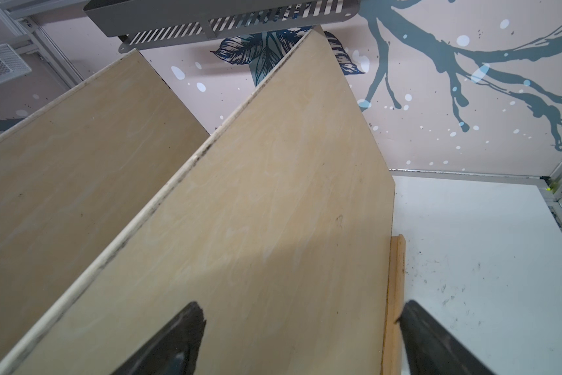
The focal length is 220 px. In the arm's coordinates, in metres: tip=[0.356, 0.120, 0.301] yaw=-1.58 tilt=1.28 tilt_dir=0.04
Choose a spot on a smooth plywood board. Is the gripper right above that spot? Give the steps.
Smooth plywood board: pixel (263, 237)
Where the gripper would land: (328, 372)
Offset right in the picture ≈ -0.033 m
Offset up in the picture ≈ 0.057 m
Picture right, in the arm's axes = (cos(yaw), sin(yaw)) = (cos(-1.58), sin(-1.58)) = (-0.009, -1.000)
Picture up, in the arm's axes = (-sin(yaw), cos(yaw)) = (1.000, -0.009)
Move = offset right × picture right + offset up × picture up = -0.033 × (-0.009, -1.000) + 0.057 × (1.000, -0.009) = (0.057, 0.032) m
Target = tip + move = (0.356, 0.120) + (0.057, 0.032) = (0.413, 0.152) m
Length of the move = √(0.057² + 0.032²) = 0.065 m
Lined up (within 0.02 m)? 0.065 ≥ 0.02, so no
